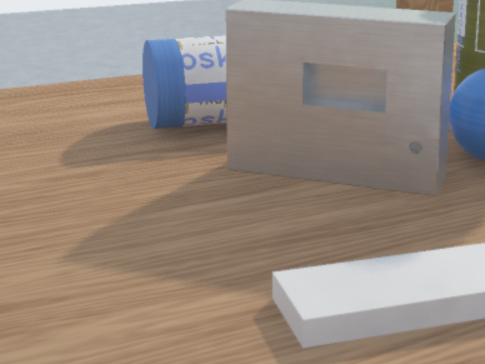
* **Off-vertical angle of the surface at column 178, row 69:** 32°
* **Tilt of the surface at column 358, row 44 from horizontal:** 90°
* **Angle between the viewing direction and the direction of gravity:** 69°
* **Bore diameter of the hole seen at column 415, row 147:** 0.6 cm
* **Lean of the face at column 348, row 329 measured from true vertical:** 0°
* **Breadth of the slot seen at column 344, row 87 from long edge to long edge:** 2.0 cm
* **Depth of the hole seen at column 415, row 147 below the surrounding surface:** 0.4 cm
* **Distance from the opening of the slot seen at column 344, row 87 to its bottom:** 1.1 cm
